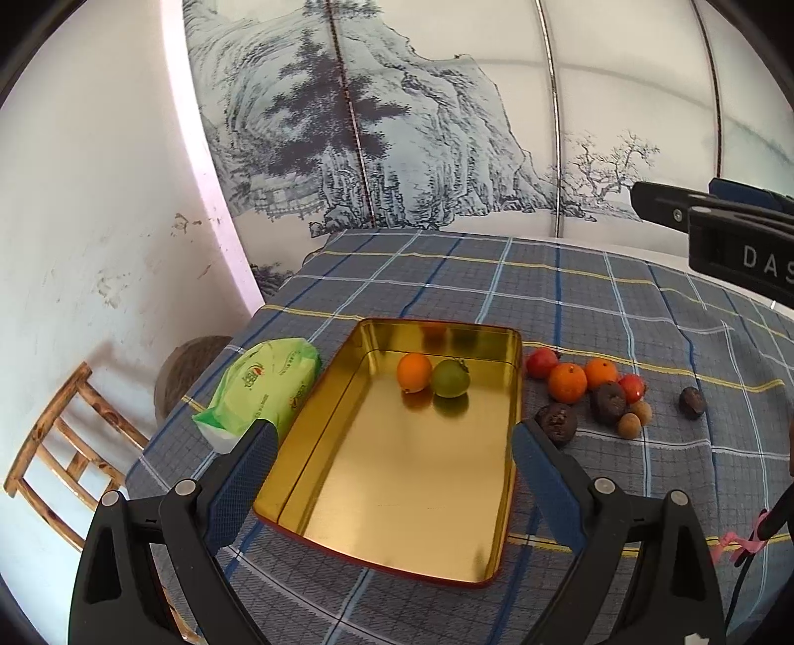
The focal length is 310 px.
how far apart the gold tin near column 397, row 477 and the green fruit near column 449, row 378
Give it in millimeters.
Roughly 102 mm.
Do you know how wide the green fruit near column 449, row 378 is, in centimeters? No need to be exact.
4 cm wide.
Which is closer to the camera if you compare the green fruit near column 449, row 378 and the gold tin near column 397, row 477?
Going with the gold tin.
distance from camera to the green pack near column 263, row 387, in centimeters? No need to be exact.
27 cm from the camera.
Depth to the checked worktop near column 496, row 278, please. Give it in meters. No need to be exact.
Roughly 0.47 m.
